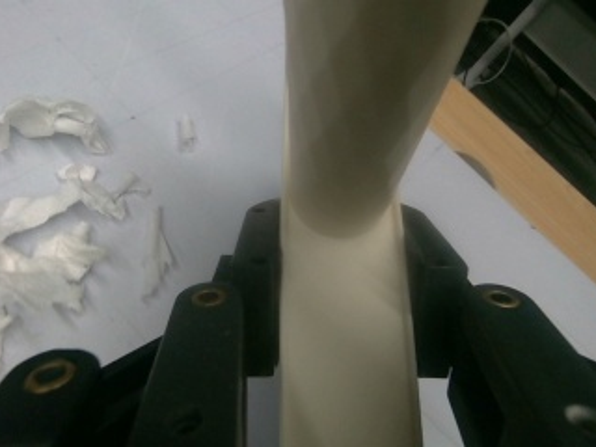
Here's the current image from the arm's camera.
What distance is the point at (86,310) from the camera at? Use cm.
15.9 centimetres
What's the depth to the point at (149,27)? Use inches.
9.2 inches
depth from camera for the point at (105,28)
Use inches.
8.7 inches
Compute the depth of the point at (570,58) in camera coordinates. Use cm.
126.7 centimetres
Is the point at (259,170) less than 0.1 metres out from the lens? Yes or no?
no
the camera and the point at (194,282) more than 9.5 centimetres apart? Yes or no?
yes
